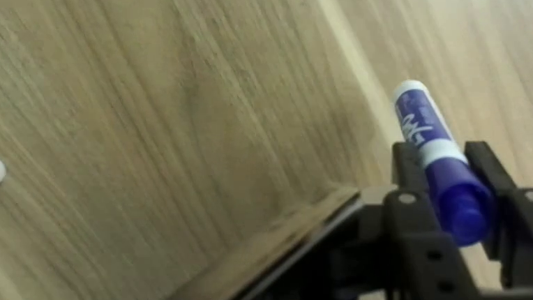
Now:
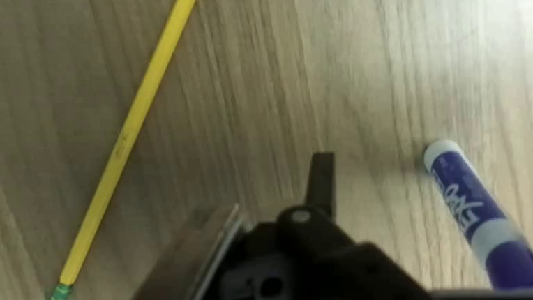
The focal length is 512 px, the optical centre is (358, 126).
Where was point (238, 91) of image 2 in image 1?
out of view
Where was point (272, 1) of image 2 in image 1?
out of view
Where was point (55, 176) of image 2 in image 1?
out of view
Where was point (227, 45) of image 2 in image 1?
out of view
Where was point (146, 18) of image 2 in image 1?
out of view
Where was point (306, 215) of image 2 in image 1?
on the gripper
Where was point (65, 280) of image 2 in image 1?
out of view
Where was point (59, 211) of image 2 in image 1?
out of view
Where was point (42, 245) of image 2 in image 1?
out of view
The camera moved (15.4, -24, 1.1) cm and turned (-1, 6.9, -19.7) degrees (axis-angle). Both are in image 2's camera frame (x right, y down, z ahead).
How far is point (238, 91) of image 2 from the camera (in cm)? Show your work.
Match in image 1: out of view, so can't triangulate
Depth ≈ 23.3 cm
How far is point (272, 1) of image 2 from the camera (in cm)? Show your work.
Match in image 1: out of view, so can't triangulate
Depth ≈ 22.2 cm
